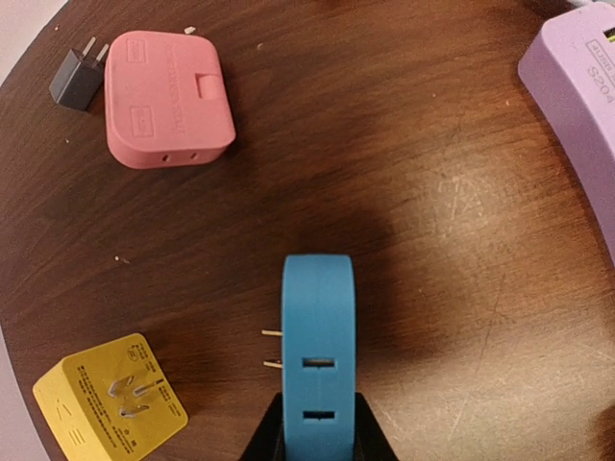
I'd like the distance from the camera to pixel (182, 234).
0.155 m or so.

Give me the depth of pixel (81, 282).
About 0.183 m.

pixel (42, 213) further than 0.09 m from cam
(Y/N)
Y

